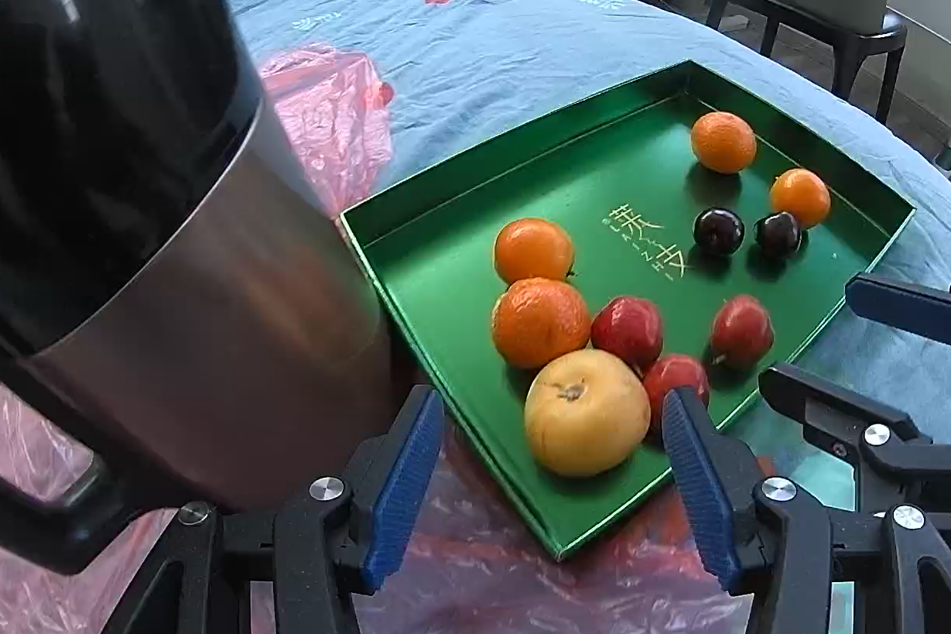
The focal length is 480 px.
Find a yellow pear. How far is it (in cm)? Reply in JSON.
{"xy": [586, 413], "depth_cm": 17.1}
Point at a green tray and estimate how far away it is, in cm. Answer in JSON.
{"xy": [609, 169], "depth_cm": 31.6}
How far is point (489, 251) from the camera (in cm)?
27.7
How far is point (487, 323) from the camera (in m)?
0.247
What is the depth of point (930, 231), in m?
0.262
